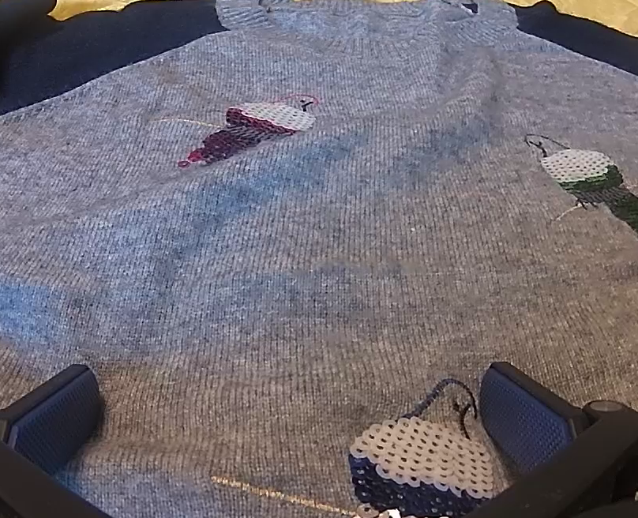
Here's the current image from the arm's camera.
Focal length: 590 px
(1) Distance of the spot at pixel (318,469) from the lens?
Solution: The spot at pixel (318,469) sits about 0.126 metres away.
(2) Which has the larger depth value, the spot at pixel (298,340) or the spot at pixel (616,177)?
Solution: The spot at pixel (616,177), I'd say.
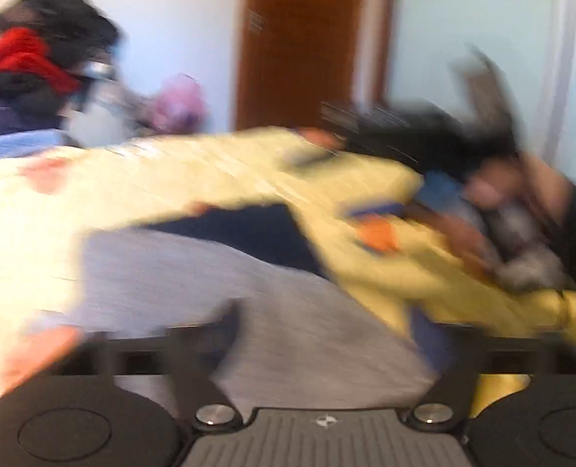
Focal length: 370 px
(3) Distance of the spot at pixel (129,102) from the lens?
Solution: The spot at pixel (129,102) sits about 1.717 metres away.
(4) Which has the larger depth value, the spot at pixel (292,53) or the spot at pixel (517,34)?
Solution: The spot at pixel (292,53), I'd say.
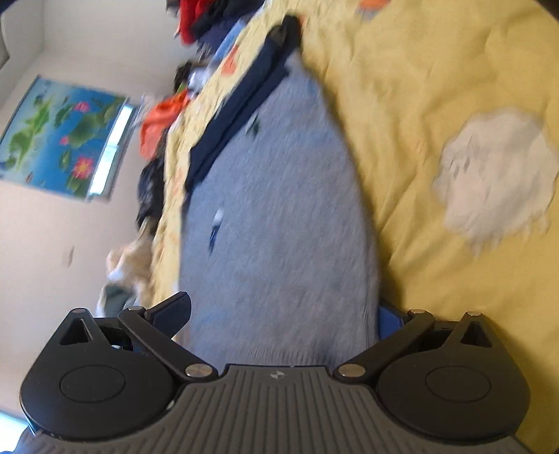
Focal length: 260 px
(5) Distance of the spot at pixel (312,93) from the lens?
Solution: The spot at pixel (312,93) sits about 0.224 metres away.
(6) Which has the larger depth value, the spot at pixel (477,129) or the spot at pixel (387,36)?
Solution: The spot at pixel (387,36), I'd say.
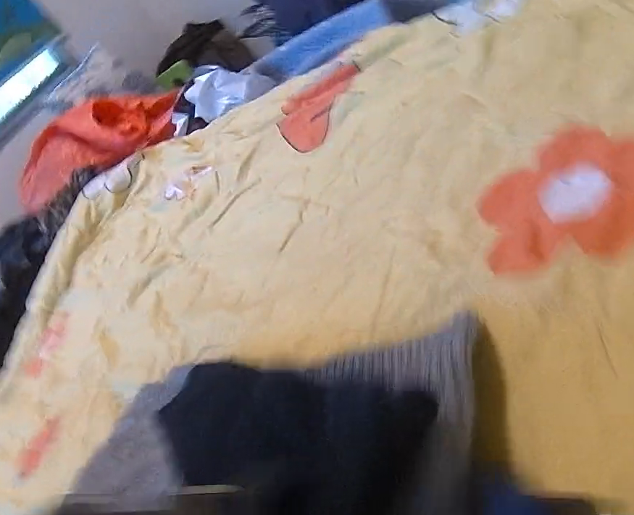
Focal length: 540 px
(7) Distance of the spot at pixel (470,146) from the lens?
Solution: The spot at pixel (470,146) sits about 0.293 metres away.
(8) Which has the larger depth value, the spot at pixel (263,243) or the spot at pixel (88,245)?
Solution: The spot at pixel (88,245), I'd say.
